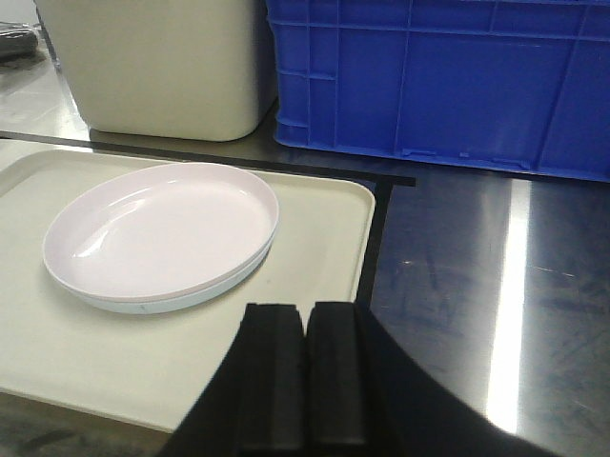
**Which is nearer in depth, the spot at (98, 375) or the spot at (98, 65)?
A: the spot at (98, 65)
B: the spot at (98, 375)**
B

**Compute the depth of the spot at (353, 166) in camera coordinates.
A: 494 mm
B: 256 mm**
A

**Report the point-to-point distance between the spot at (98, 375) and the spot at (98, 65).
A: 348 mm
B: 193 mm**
A

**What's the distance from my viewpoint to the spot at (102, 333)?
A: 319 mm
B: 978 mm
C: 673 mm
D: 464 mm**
A

